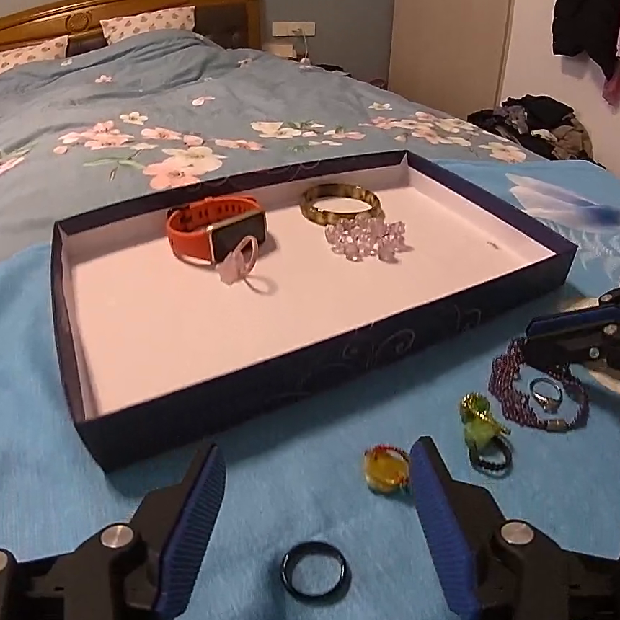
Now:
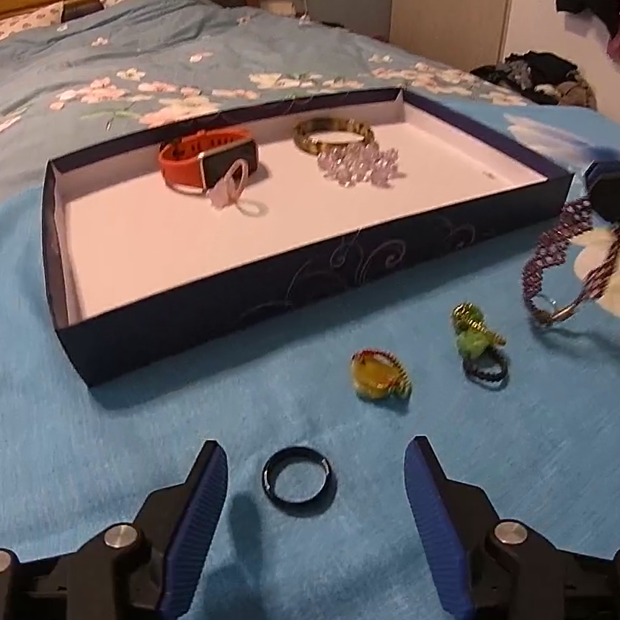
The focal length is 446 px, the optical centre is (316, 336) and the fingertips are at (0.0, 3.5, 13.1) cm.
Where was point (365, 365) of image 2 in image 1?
[377, 460]
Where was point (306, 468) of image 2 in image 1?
[321, 560]
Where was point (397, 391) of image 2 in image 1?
[407, 486]
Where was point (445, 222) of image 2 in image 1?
[452, 307]
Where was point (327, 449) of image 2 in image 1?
[341, 542]
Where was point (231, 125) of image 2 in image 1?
[238, 191]
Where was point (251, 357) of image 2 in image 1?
[266, 448]
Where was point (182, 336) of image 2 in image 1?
[198, 428]
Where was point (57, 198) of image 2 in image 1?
[64, 262]
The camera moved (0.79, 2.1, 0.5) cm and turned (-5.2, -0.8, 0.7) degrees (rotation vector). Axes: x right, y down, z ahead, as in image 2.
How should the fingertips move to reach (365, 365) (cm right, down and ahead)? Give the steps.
In image 1: (377, 460)
Lens distortion: too large to triangulate
Depth by eye ≈ 15.9 cm
Right of the camera = (x - centre x) * depth / focal length = (365 - 316) * 15.9 / 446 = 1.7 cm
Down from the camera = (y - centre y) * depth / focal length = (365 - 336) * 15.9 / 446 = 1.0 cm
From the fingertips = (right, down, depth) - fingertips = (1.7, 1.0, 15.9) - (0.0, 3.5, 13.1) = (1.7, -2.5, 2.8) cm
Would closing now pinch that exact spot? no
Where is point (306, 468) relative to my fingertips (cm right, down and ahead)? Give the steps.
In image 1: (321, 560)
Lens distortion: too large to triangulate
Depth by eye ≈ 13.9 cm
Right of the camera ≈ -0.3 cm
Down from the camera ≈ 4.3 cm
From the fingertips = (right, down, depth) - fingertips = (-0.3, 4.3, 13.9) - (0.0, 3.5, 13.1) = (-0.3, 0.8, 0.8) cm
Would closing now pinch that exact spot? maybe
